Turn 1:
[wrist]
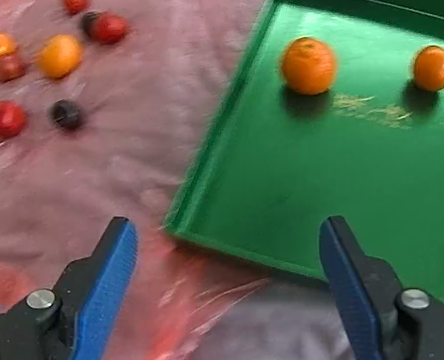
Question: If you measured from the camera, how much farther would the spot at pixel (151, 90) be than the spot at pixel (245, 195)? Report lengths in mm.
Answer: The spot at pixel (151, 90) is 50 mm farther back.

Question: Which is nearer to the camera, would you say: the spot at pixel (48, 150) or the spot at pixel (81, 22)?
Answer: The spot at pixel (48, 150), by the look of it.

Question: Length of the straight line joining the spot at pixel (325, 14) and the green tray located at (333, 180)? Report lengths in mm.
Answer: It comes to 181 mm.

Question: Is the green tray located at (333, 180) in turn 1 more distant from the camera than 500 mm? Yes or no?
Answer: no

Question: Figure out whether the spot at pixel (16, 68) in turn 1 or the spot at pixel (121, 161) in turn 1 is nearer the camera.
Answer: The spot at pixel (121, 161) in turn 1 is closer to the camera.

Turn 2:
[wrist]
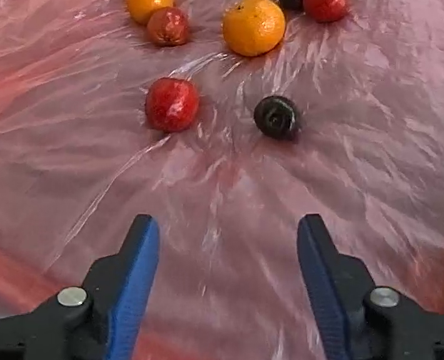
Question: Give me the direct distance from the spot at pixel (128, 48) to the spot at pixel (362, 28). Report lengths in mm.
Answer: Best guess: 177 mm.

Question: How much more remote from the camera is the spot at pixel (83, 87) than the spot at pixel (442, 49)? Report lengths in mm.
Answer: 43 mm, approximately.

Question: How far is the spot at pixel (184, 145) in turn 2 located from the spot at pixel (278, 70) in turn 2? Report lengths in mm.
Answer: roughly 80 mm

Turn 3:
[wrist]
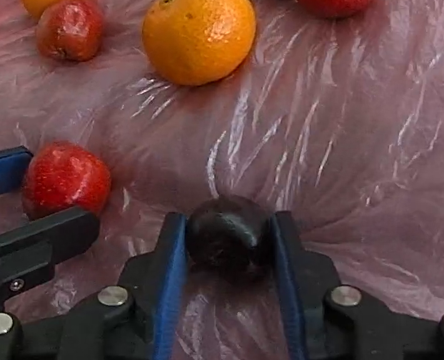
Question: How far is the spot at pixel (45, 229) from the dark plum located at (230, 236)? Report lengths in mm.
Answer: 57 mm

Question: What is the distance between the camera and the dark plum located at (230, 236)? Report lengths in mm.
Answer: Somewhere near 108 mm.

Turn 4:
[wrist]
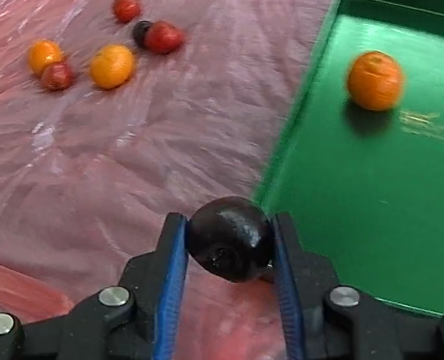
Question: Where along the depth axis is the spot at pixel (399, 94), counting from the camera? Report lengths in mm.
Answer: About 254 mm from the camera.

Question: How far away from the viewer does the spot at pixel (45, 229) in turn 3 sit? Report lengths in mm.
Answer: 111 mm.

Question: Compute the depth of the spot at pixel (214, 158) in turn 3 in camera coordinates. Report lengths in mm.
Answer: It's about 126 mm away.

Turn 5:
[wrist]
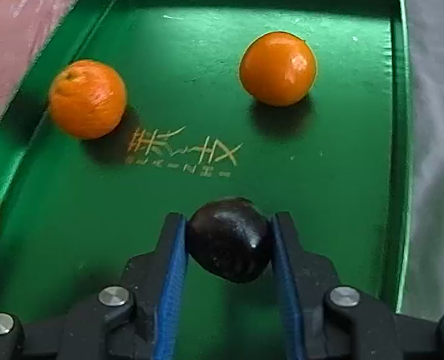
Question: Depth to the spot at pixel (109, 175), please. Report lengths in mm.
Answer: Maybe 205 mm.

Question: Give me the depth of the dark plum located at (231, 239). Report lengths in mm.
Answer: Roughly 112 mm.

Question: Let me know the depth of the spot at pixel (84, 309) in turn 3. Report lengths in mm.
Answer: It's roughly 77 mm from the lens.

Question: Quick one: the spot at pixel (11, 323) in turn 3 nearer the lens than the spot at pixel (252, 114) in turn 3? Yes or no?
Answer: yes

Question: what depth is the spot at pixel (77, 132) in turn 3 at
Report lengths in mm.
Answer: I'd estimate 143 mm.

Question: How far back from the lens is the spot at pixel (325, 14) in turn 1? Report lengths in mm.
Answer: I'd say 339 mm.

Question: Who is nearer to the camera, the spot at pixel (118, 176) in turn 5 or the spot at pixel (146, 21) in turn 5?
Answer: Going with the spot at pixel (118, 176) in turn 5.

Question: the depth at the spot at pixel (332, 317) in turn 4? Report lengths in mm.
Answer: The spot at pixel (332, 317) in turn 4 sits about 79 mm away.

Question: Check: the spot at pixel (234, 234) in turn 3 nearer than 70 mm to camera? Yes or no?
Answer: no

